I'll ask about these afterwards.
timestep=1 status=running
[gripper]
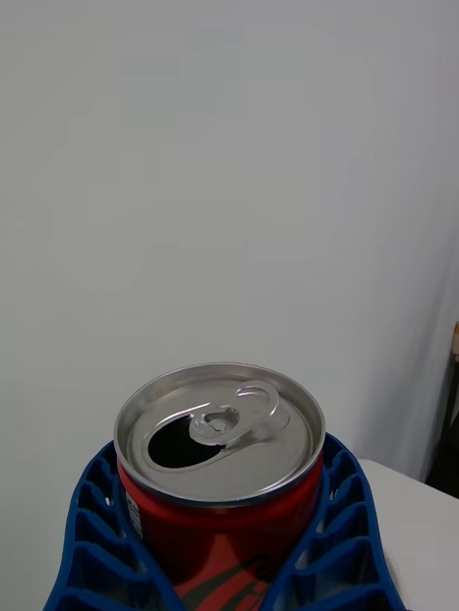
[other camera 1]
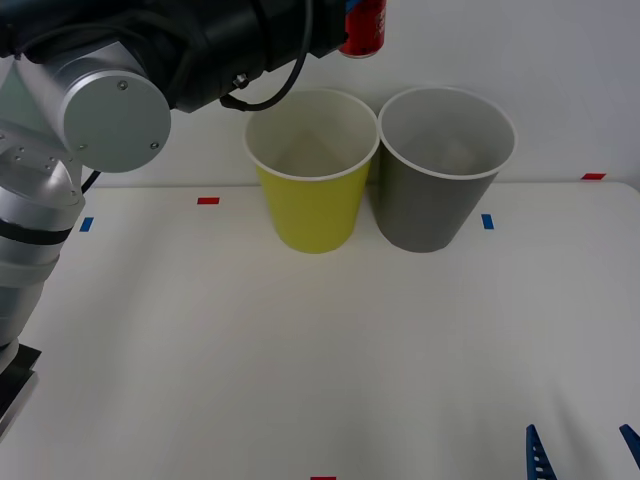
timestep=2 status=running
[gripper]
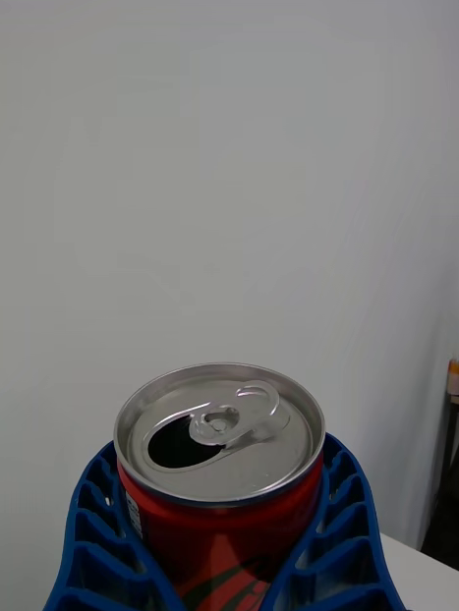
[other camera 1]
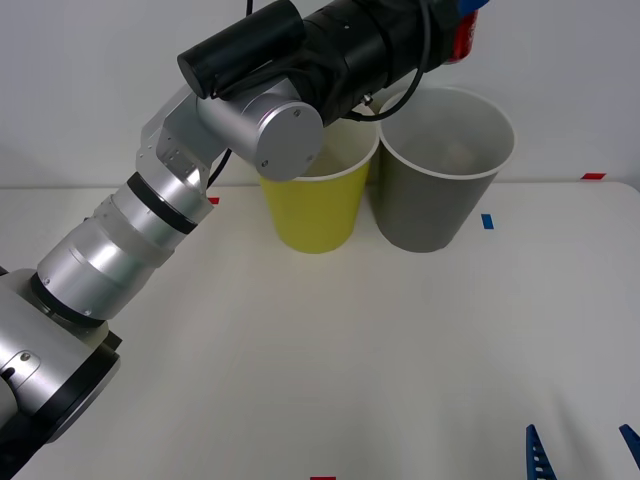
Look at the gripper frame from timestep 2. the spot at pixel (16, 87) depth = 0.259 m
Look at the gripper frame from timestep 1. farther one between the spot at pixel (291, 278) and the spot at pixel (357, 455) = The spot at pixel (357, 455)
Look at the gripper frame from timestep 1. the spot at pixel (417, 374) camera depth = 1.052 m
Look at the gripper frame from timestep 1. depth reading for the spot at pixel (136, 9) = 0.240 m
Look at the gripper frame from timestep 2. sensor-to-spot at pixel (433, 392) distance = 1.160 m
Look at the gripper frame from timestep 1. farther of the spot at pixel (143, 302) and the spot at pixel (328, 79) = The spot at pixel (328, 79)
